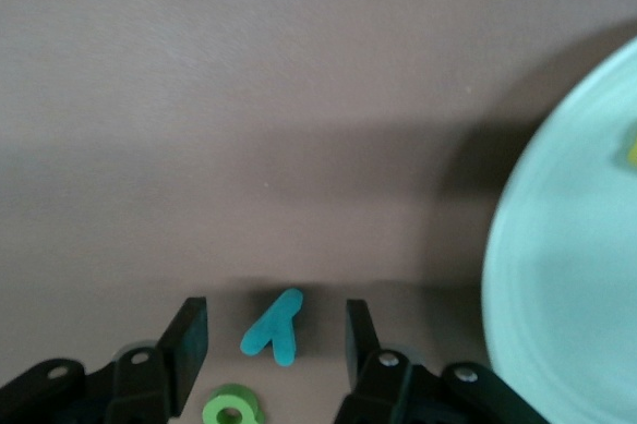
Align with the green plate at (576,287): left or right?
I'd say right.
